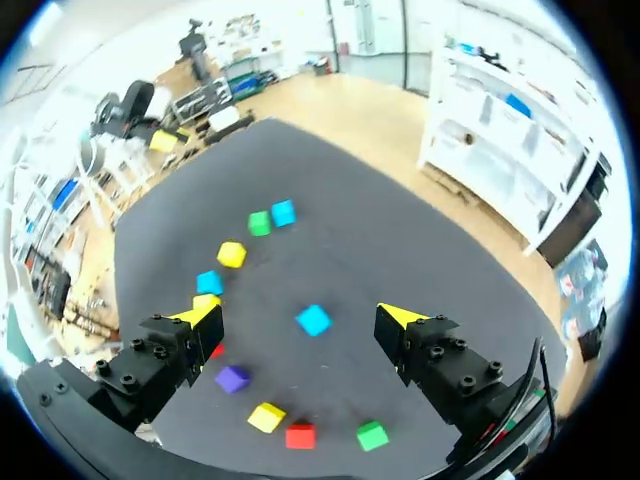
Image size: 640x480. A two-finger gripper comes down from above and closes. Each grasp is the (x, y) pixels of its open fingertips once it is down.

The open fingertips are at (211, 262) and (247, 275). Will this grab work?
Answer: No

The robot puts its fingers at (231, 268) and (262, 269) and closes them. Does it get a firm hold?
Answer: No

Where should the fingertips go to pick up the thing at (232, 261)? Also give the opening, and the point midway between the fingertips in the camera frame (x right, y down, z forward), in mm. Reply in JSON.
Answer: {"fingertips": [[230, 274], [241, 242]], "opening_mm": 63, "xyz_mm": [-121, 44, 353]}

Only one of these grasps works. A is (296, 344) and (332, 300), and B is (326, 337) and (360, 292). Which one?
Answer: A

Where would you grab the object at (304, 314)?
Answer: [[300, 334], [330, 310]]

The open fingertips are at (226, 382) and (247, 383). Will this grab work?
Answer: No

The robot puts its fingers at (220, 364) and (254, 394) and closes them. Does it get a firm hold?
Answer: Yes

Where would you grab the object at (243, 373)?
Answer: [[223, 367], [250, 391]]

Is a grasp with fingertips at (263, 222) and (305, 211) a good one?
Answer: No

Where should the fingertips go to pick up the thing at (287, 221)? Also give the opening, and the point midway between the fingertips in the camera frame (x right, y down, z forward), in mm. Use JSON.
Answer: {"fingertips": [[268, 210], [304, 215]], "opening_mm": 73, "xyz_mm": [-38, -37, 395]}

